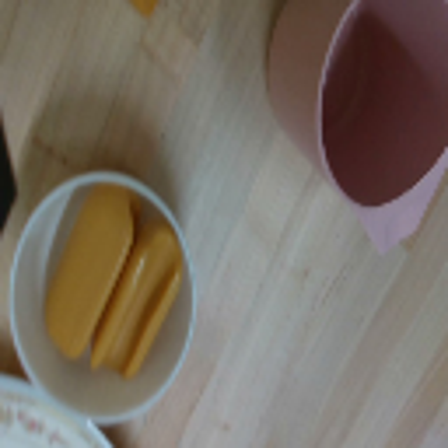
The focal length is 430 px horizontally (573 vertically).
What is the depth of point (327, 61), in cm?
20.5
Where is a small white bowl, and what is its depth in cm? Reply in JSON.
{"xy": [103, 397], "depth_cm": 28.2}
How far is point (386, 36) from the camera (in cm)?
27.0
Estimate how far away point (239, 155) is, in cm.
30.0
